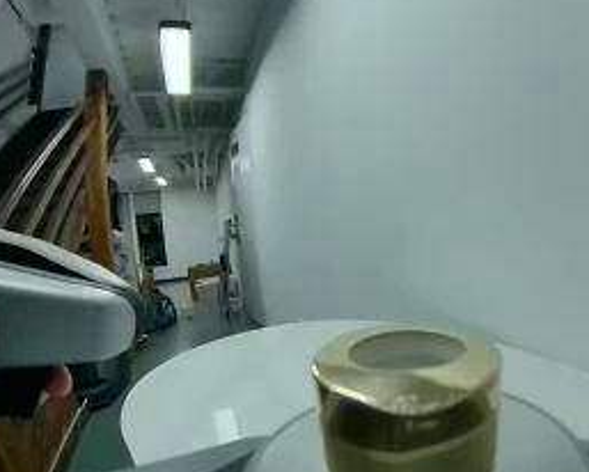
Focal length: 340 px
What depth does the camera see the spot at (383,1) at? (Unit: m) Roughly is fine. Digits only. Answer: 0.83
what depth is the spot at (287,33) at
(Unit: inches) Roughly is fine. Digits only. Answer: 71
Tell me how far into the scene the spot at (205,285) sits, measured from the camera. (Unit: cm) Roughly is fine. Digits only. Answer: 517
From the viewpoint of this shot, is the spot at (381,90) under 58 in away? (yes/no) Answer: yes
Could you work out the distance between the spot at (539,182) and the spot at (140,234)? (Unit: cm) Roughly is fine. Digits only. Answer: 524
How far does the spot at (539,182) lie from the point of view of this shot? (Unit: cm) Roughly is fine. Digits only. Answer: 42
